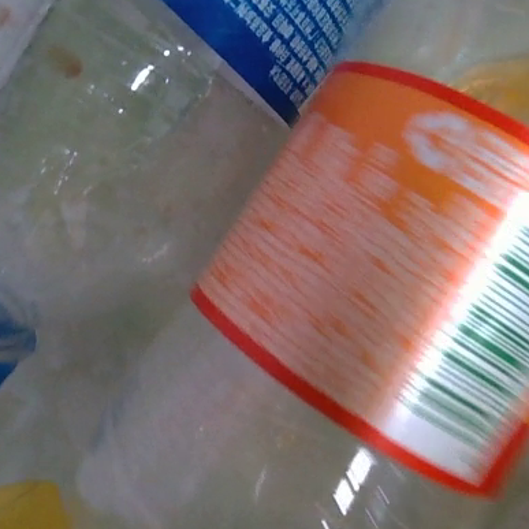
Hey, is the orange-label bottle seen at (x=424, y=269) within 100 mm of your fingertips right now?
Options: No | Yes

Yes

